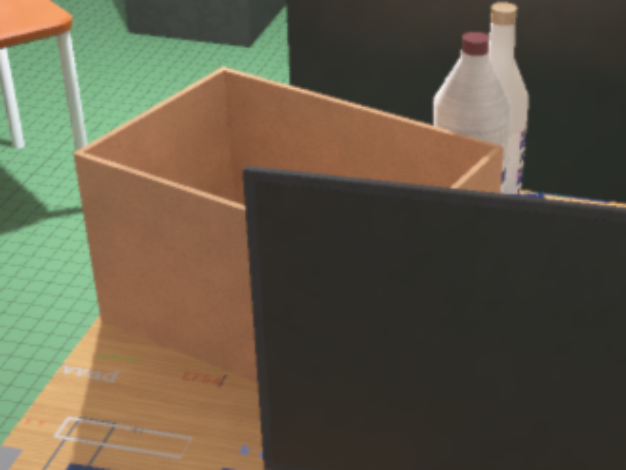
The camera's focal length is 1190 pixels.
Q: What's the range from the camera to the monitor @ (x=562, y=379)? Answer in a sentence.
A: Looking through the camera, the monitor @ (x=562, y=379) is about 0.95 metres away.
Q: What depth does the camera see point (x=307, y=155) at? Answer in a sentence.
A: Point (x=307, y=155) appears at a camera distance of 1.47 metres.
Q: depth from camera for point (x=84, y=284)
Answer in a sentence.
A: Measured from the camera, point (x=84, y=284) is 2.58 metres away.
Q: So which is further, point (x=545, y=467) or point (x=143, y=335)? Answer in a sentence.
A: When point (x=545, y=467) and point (x=143, y=335) are compared by camera distance, the farther is point (x=143, y=335).
Q: Depth estimate for point (x=303, y=2), please. Answer in a sentence.
A: Point (x=303, y=2) is at a depth of 2.00 metres.
